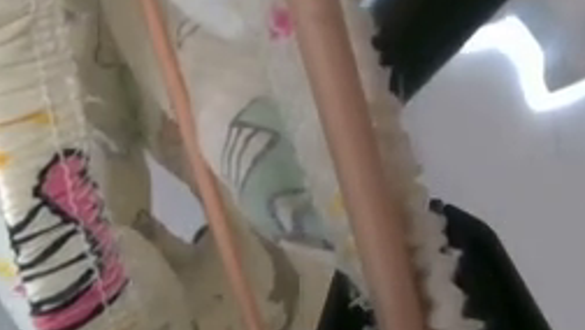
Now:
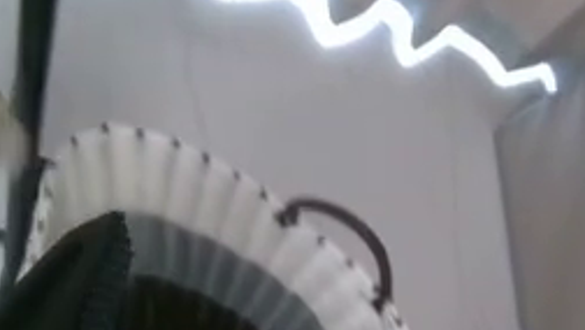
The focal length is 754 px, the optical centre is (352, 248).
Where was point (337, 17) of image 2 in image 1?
[554, 83]
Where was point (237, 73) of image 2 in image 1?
[433, 136]
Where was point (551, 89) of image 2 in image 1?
out of view
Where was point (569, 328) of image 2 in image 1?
out of view
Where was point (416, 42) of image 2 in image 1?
out of view
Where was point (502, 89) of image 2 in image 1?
out of view
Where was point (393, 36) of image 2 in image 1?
out of view
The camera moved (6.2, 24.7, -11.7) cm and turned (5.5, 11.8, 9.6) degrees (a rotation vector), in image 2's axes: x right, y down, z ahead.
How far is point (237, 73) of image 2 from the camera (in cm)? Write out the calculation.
In image 1: (433, 136)
Lens distortion: small
Corrected for the turn = (433, 136) rotated by (-5.5, -11.8, -9.6) degrees = (264, 210)
Shift in y = 210 − 73 = 137 px
Pixels from centre = 210 − 248 = -38 px
Depth = (focal length × move down − pixels from centre × move ahead) ÷ shift = (754 × 24.7 − (-38) × (-11.7)) ÷ 137 = (18623.8 − 444.6) ÷ 137 = 18179.2 ÷ 137 = 132.7 cm
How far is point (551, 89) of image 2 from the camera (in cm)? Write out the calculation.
In image 1: out of view, so can't triangulate
Depth ≈ 152.1 cm
